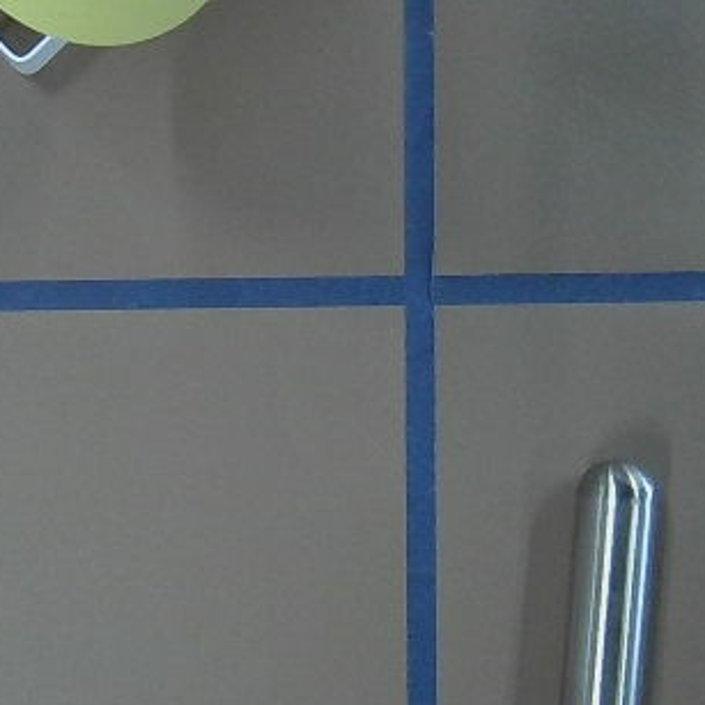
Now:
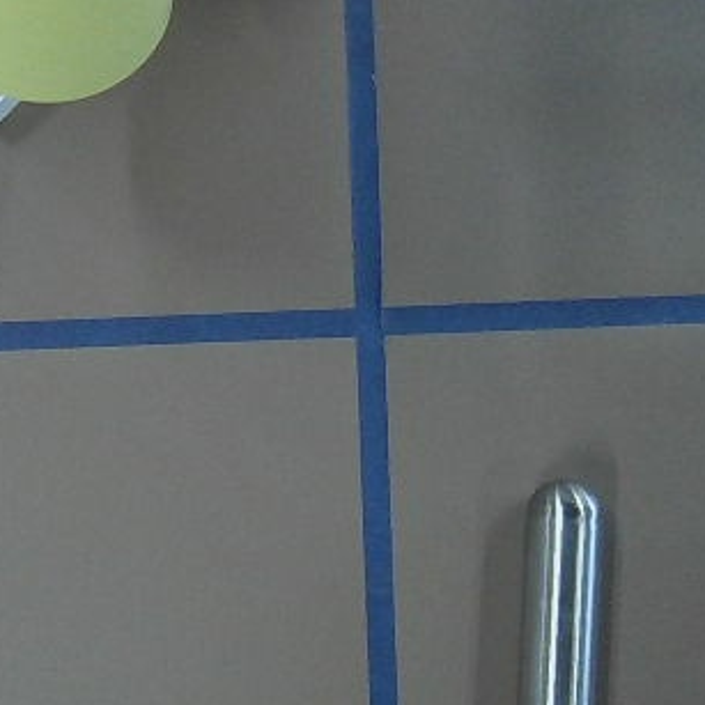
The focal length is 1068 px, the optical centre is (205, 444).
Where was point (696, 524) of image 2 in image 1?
out of view
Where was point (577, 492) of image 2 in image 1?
[632, 472]
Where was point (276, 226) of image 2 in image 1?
[325, 187]
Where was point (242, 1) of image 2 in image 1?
out of view
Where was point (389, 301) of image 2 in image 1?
[440, 269]
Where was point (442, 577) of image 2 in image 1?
[486, 557]
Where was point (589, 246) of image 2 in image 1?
[649, 217]
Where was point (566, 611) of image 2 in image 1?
[616, 594]
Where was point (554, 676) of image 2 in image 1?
[602, 661]
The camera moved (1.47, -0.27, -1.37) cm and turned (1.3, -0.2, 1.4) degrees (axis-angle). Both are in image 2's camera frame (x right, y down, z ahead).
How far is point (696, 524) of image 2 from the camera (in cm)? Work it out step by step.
Match in image 1: out of view, so can't triangulate
Estimated depth ≈ 37.1 cm
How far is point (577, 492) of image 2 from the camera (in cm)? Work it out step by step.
Match in image 1: (632, 472)
Lens distortion: small
Without the rotation = (632, 472) rotated by (-1.3, 0.2, -1.4) degrees = (638, 486)
Parallax in x = 638 - 577 = 61 px
Pixels from centre = 638 - 205 = 433 px
Depth = (focal length * move right - pixels from centre * move ahead) / parallax = (1068 * 1.47 - 433 * (-1.37)) / 61 = (1569.96 - (-593.21)) / 61 = 2163.17 / 61 = 35.5 cm
